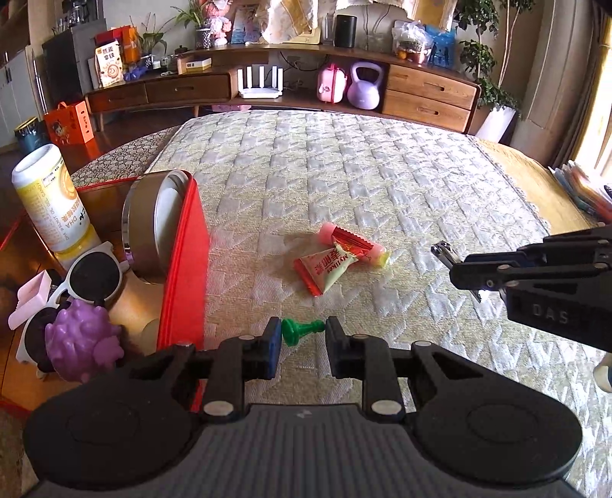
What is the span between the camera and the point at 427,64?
1.241 meters

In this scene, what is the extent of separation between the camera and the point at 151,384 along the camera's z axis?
6.3cm

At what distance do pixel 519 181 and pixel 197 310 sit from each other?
1.588 ft

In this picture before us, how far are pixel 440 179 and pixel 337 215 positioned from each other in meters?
0.165

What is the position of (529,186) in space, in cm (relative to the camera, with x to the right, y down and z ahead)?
(37.5, -11.4, 35.3)

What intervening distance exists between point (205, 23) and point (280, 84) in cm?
63.6

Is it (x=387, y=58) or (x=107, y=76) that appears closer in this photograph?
(x=387, y=58)

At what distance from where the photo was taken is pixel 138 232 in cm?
13.8

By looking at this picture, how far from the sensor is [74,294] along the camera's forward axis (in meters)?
0.156

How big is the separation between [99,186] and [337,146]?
0.286 meters

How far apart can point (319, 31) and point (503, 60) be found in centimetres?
106.5

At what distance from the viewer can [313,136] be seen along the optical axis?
1.228 ft

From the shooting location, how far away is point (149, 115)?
65.79 inches

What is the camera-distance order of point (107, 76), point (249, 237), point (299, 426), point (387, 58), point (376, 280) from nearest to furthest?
point (299, 426)
point (376, 280)
point (249, 237)
point (387, 58)
point (107, 76)

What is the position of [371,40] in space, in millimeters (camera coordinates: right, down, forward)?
(410, -1287, 1323)

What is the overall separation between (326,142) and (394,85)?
120.1 centimetres

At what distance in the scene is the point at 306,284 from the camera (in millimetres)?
204

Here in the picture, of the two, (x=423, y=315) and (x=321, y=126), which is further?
(x=321, y=126)

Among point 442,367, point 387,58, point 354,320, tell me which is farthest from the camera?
point 387,58

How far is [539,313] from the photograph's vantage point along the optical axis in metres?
0.091

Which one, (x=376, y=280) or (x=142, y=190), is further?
(x=376, y=280)

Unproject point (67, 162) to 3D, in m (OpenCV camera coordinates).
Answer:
(-1.544, -0.612, 1.329)

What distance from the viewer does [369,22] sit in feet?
4.060
